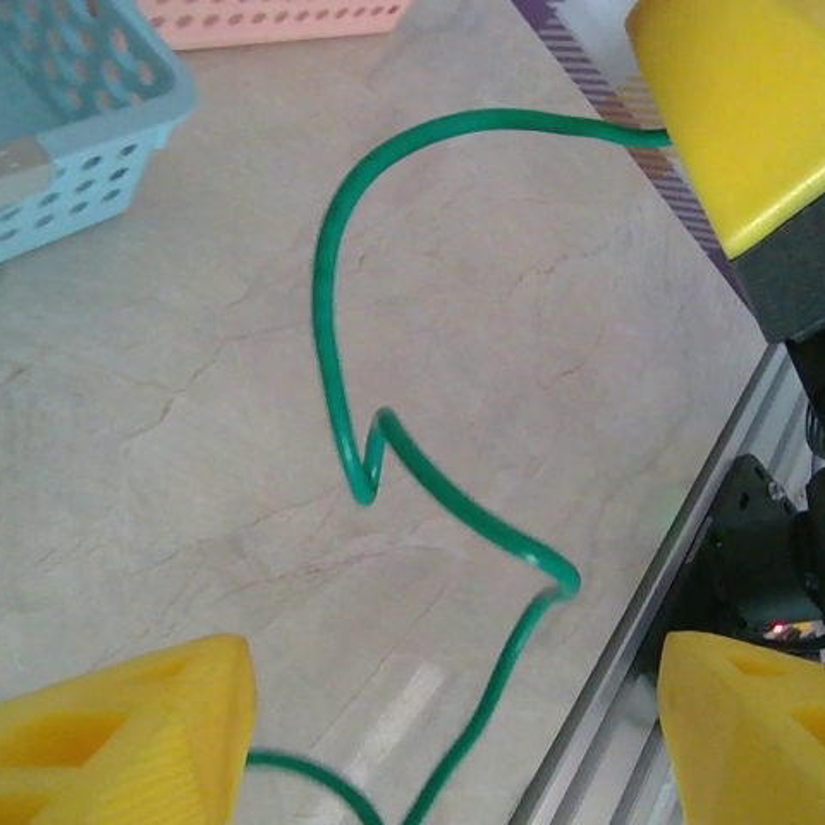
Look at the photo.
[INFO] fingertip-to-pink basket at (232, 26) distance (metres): 0.367
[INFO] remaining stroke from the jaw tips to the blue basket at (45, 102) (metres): 0.256
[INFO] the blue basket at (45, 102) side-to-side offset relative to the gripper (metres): 0.178 left
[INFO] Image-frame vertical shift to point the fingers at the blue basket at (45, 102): up
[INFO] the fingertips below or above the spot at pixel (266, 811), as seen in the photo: above
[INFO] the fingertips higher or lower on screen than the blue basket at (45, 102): lower
